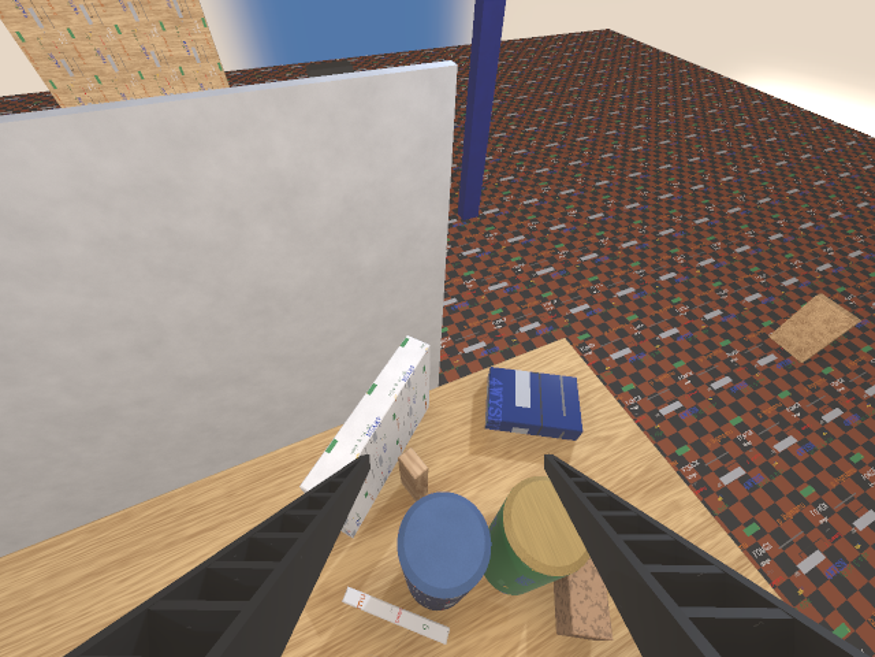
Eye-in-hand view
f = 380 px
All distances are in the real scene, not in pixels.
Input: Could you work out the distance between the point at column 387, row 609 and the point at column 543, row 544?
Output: 121 mm
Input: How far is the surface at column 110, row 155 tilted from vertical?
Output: 0 deg
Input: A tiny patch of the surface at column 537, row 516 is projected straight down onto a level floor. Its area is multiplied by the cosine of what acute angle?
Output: 0 deg
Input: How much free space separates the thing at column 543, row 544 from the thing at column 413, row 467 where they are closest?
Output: 61 mm
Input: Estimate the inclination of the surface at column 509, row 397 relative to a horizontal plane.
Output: 0 deg
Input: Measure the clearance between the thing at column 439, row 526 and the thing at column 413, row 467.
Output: 30 mm
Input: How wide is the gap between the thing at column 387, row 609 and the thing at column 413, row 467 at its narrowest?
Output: 79 mm
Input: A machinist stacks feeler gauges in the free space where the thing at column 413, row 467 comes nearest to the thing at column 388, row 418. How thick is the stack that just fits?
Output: 14 mm
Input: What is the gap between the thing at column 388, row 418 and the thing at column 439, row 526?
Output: 49 mm
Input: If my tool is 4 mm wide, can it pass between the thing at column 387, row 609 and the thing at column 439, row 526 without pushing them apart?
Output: yes
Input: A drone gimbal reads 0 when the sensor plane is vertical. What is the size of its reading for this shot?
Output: 51 deg
